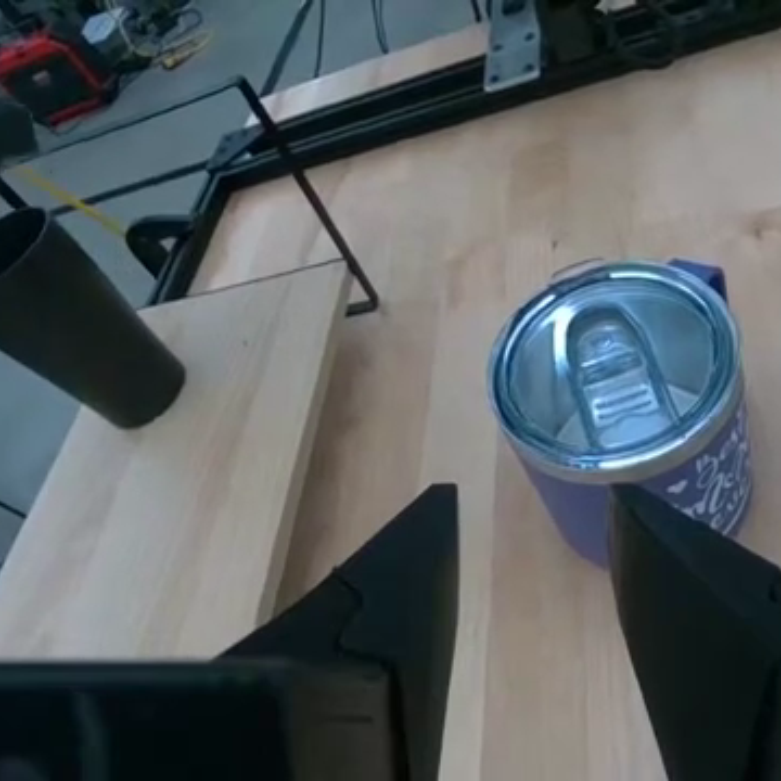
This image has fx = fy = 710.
**The blue-purple mug left of the gripper? Yes or no?**
no

**Depth estimate for the blue-purple mug, please.**
263 millimetres

